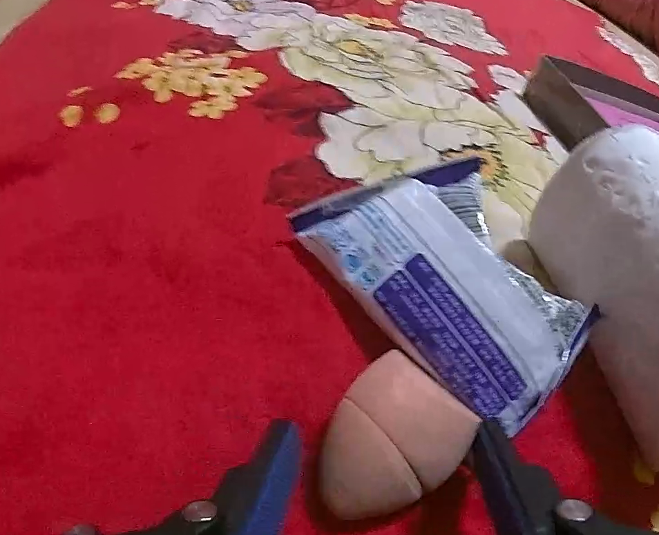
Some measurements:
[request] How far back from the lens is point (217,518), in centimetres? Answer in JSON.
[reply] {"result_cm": 7.2}
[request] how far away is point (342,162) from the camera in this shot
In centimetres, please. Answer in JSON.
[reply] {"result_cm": 19.3}
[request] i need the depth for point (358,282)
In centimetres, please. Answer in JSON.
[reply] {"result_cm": 13.9}
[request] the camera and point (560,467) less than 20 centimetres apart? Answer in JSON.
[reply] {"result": true}
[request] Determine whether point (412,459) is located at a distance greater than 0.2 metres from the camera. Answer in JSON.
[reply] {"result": false}
